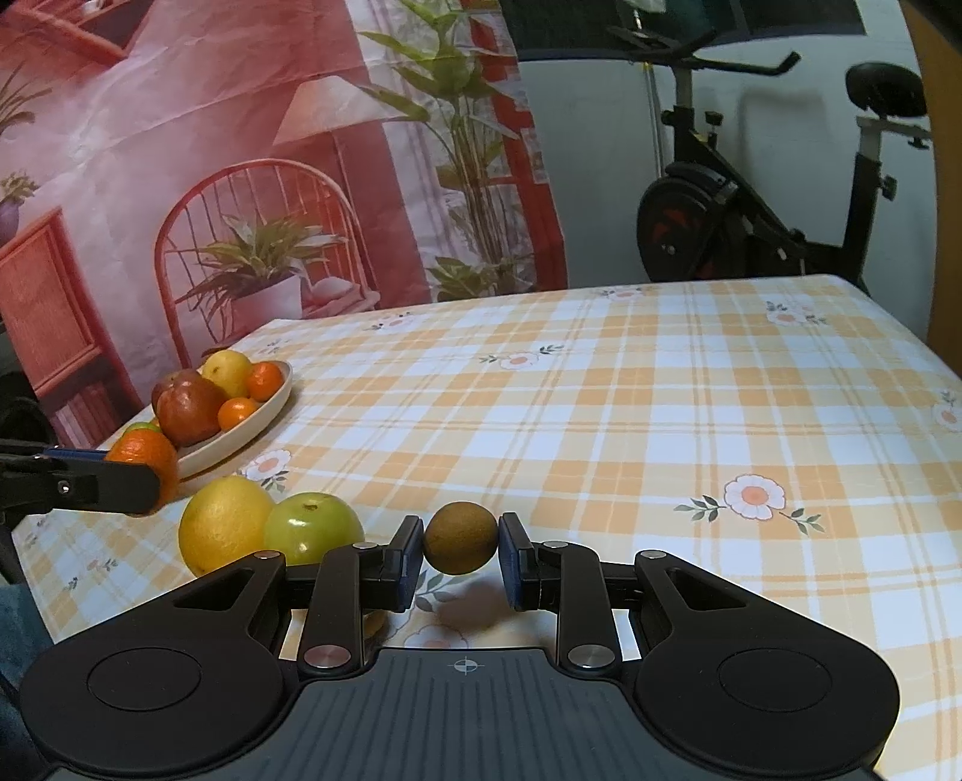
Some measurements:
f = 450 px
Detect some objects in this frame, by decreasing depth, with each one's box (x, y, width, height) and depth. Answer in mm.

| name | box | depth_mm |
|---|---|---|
| black exercise bike | [608, 27, 323, 263] | 1050 |
| red apple | [151, 369, 49, 45] | 403 |
| yellow apple | [200, 350, 52, 48] | 402 |
| red apple | [156, 372, 71, 76] | 350 |
| white plate | [178, 361, 115, 120] | 305 |
| green apple | [265, 492, 100, 73] | 178 |

